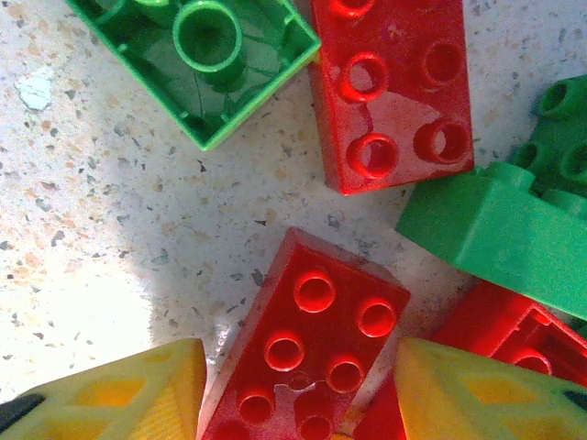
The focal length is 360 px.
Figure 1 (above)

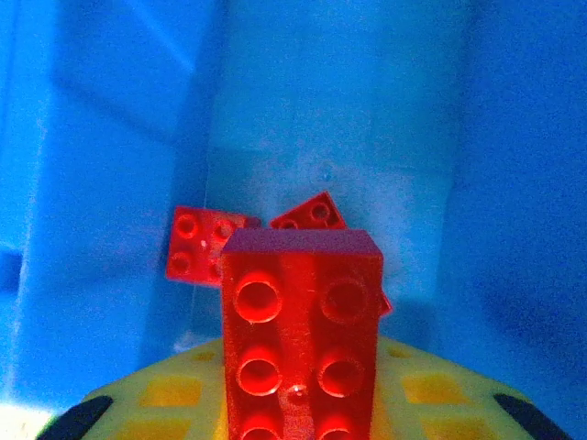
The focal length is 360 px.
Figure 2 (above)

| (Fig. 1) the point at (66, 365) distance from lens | 102 mm. |
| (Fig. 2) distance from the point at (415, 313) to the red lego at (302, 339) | 134 mm. |
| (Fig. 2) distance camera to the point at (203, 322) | 192 mm. |
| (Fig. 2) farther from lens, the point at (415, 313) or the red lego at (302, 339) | The point at (415, 313). |
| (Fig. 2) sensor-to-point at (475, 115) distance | 161 mm. |
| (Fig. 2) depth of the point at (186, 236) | 150 mm. |
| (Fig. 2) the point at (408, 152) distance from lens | 183 mm. |
